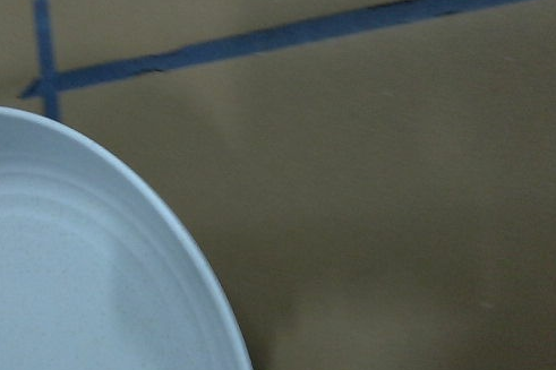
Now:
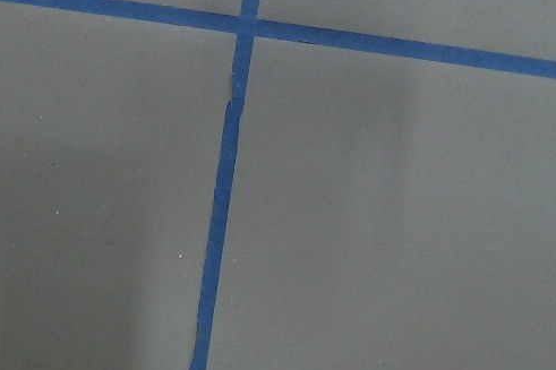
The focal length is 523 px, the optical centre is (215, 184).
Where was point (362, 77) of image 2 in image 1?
out of view
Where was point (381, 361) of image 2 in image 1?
out of view
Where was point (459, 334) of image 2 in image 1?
out of view
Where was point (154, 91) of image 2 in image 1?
out of view
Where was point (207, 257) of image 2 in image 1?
out of view
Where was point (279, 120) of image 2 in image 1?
out of view
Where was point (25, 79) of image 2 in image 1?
out of view
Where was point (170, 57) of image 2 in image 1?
out of view
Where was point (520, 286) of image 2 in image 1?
out of view
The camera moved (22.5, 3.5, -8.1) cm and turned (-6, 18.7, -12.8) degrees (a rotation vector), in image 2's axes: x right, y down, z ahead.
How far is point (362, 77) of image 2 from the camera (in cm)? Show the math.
Match in image 1: out of view, so can't triangulate
Estimated depth: about 31.1 cm
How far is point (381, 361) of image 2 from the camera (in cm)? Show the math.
Match in image 1: out of view, so can't triangulate
Estimated depth: about 32.0 cm
